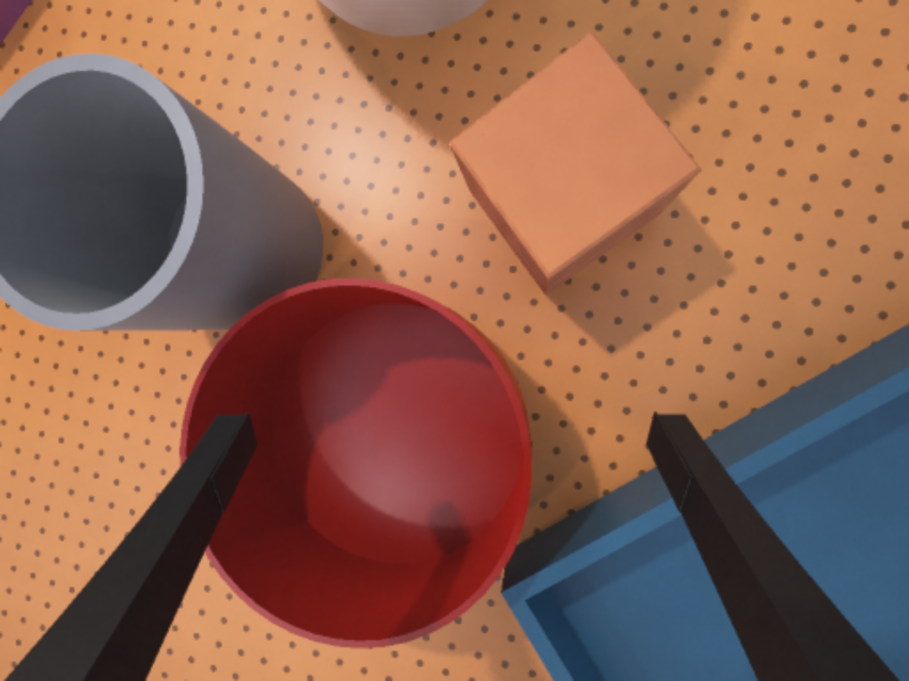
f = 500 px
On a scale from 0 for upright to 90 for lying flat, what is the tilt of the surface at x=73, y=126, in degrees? 1
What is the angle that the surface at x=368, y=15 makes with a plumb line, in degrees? 13
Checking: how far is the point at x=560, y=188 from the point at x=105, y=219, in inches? 6.2
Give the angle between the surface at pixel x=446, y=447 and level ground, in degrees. 0
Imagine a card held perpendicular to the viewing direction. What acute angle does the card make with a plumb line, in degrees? 81
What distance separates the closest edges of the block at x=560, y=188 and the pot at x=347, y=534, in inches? 1.0
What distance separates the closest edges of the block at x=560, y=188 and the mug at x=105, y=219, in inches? 2.4
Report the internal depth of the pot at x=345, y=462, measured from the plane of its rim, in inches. 1.9
